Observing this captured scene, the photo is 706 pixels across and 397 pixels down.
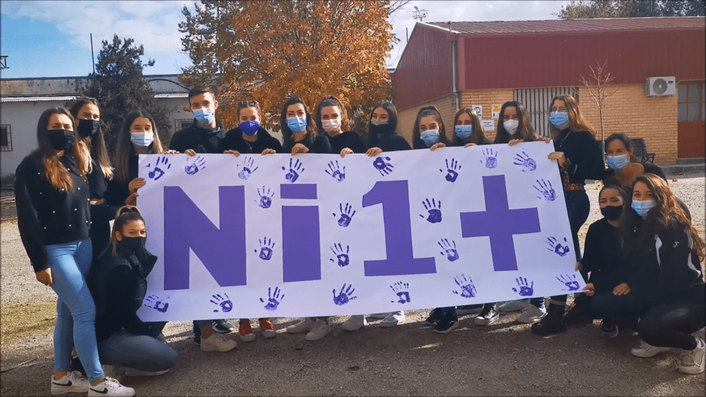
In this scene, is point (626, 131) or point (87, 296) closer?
point (87, 296)

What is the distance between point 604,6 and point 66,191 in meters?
37.9

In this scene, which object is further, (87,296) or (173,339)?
(173,339)

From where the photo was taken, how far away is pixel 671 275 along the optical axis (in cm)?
373

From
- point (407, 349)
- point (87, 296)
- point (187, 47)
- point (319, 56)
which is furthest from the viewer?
point (187, 47)

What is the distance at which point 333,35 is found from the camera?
1700 cm

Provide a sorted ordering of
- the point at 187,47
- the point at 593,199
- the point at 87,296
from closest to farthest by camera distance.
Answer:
the point at 87,296, the point at 593,199, the point at 187,47

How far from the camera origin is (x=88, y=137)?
4121 mm

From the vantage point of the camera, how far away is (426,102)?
22.5 meters

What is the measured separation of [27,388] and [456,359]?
305 cm

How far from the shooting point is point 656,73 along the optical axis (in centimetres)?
1842

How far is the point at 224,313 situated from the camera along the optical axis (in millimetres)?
4266

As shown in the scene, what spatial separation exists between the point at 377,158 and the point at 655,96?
1694 cm

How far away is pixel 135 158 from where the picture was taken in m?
4.54

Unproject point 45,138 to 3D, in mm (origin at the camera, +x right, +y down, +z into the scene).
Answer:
(-1957, -381, 3582)

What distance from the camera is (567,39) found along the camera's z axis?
1820cm

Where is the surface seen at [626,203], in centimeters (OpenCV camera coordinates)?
(197, 3, 405)

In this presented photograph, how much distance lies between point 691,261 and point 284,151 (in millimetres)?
3207

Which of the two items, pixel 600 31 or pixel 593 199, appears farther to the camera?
pixel 600 31

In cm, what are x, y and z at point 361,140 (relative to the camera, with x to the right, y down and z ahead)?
(7, -53, 508)

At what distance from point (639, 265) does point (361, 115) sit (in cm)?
1750

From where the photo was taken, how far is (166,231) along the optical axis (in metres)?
4.45

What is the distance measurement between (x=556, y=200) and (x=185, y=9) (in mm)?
21222
